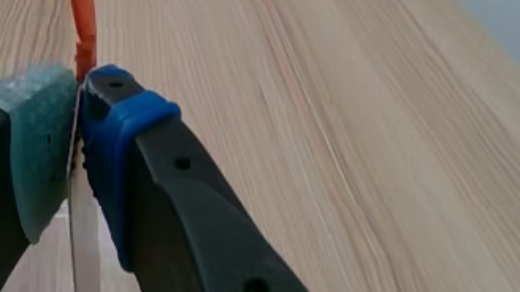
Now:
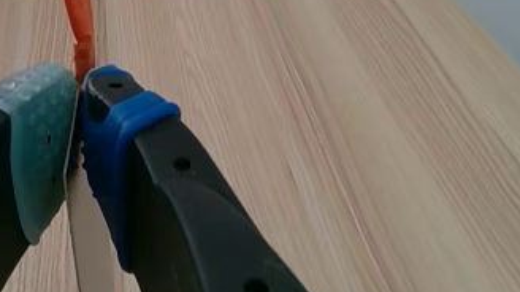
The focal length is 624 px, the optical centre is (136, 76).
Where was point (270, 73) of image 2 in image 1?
[247, 11]
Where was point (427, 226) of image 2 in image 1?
[407, 166]
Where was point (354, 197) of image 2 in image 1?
[330, 129]
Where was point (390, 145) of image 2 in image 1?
[370, 90]
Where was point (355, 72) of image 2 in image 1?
[337, 24]
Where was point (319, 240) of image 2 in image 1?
[289, 162]
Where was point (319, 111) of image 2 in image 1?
[297, 50]
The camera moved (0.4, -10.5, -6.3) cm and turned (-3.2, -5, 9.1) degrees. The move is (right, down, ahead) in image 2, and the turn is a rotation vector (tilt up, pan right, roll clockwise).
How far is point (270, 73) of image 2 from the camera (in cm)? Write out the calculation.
Same point in image 1: (247, 11)
Lens distortion: small
Without the rotation = (247, 11) rotated by (3.2, 5, -9.1) degrees = (290, -48)
Shift in y = -48 - 73 = -121 px
Pixels from centre = -48 - 76 = -124 px
Depth = (focal length * move down - pixels from centre * move ahead) / shift = (624 * (-10.5) - (-124) * (-6.3)) / (-121) = (-6552 - 781.2) / (-121) = -7333.2 / (-121) = 60.6 cm
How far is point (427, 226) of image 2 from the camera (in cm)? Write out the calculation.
Same point in image 1: (407, 166)
Lens distortion: small
Without the rotation = (407, 166) rotated by (3.2, 5, -9.1) degrees = (481, 84)
Shift in y = 84 - 226 = -142 px
Pixels from centre = 84 - 76 = 8 px
Depth = (focal length * move down - pixels from centre * move ahead) / shift = (624 * (-10.5) - 8 * (-6.3)) / (-142) = (-6552 - (-50.4)) / (-142) = -6501.6 / (-142) = 45.8 cm
